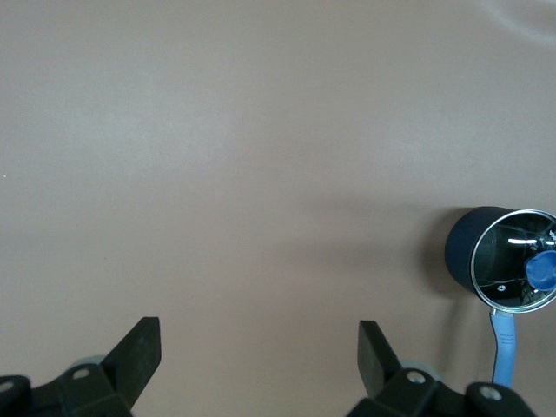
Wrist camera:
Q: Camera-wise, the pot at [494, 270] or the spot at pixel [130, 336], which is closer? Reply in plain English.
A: Closer: the spot at pixel [130, 336]
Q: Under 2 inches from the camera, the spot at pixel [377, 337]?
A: no
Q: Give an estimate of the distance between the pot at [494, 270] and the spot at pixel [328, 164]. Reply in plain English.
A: Best guess: 14.2 inches.
